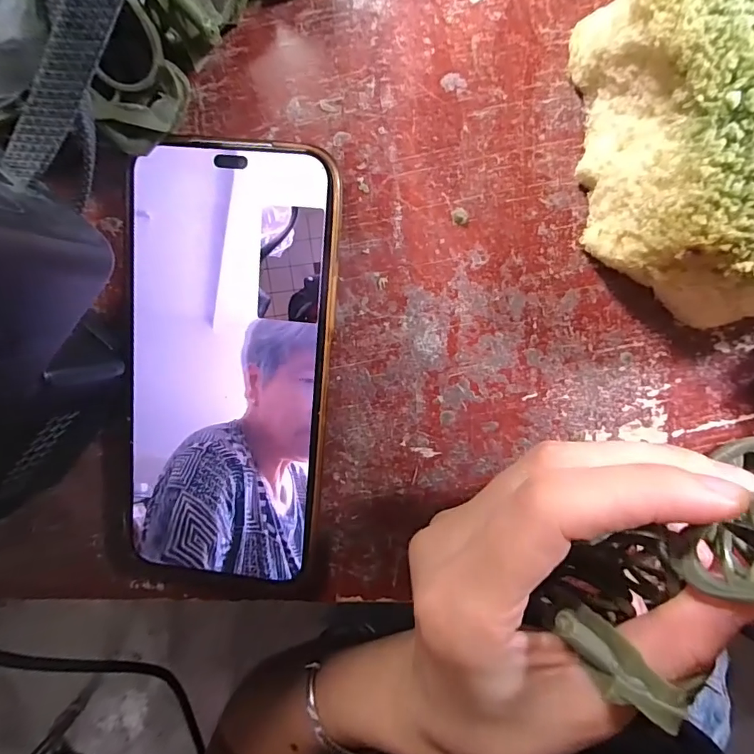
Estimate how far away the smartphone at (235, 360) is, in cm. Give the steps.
Edge pixels: (238, 140), (210, 573)
Actual size parallel to the image plane ≈ 16.1 cm
Size in pixels = √((238 - 210)² + (573 - 140)²) = 434 px
Focal length ≈ 450 px
Distance from the camera = focal length · actual size / size in pixels = 450 · 16.1 / 434 = 16.7 cm
